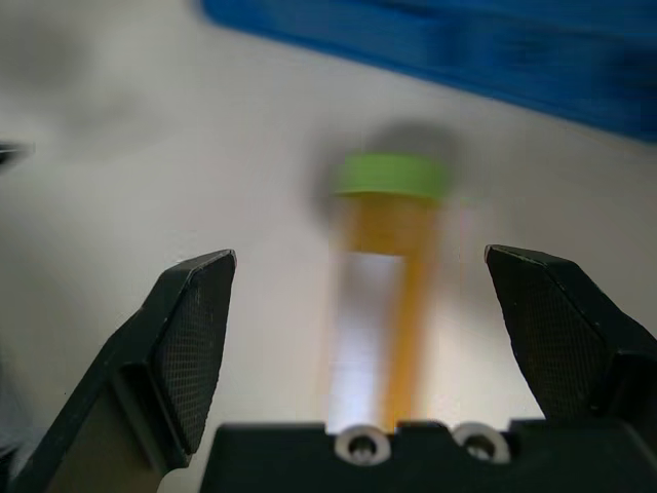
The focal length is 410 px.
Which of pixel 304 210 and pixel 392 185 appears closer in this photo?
pixel 392 185

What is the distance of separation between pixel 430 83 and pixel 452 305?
80mm

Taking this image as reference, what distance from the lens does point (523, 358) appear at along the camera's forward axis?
8.7 cm

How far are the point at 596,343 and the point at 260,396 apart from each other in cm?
12.0

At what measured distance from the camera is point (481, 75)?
0.136 metres

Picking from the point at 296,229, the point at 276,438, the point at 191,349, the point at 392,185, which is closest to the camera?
the point at 276,438

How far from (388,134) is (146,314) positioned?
0.364 feet

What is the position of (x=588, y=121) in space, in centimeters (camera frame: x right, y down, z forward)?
(8.5, -4.0, 12.9)

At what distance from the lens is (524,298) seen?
0.282ft

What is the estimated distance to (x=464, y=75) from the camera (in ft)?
0.455

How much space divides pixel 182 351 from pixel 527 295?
2.73 inches

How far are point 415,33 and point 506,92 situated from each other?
0.121 feet

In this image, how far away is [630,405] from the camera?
0.062 metres

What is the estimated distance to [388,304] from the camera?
0.137 metres

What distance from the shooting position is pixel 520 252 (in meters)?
0.092

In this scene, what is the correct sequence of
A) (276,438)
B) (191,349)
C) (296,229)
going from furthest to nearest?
(296,229)
(191,349)
(276,438)

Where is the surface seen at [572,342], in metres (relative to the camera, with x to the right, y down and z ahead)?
(0.043, 0.017, 0.069)

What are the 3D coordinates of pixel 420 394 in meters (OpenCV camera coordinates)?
(0.031, 0.048, 0.130)

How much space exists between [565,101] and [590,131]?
0.013 metres

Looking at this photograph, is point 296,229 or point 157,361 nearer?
point 157,361

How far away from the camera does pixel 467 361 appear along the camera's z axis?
0.123 meters

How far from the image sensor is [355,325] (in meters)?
0.142

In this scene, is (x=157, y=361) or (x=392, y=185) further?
(x=392, y=185)
